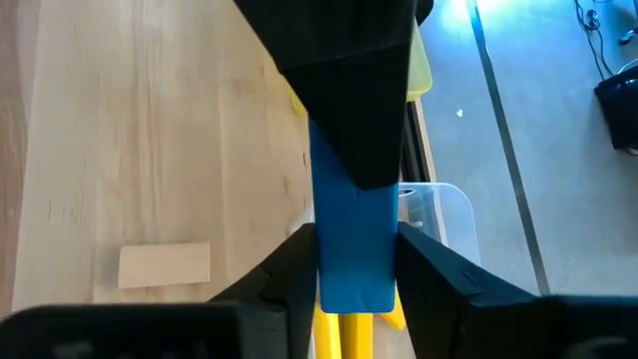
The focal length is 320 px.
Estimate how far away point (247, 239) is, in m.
0.28
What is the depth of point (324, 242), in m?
0.09
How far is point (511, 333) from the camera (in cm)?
4.5
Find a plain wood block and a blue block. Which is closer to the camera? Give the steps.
Plain wood block: pixel (158, 264), depth ≈ 23.3 cm
Blue block: pixel (355, 212), depth ≈ 9.1 cm
Comparison: 9.1 < 23.3
Answer: blue block
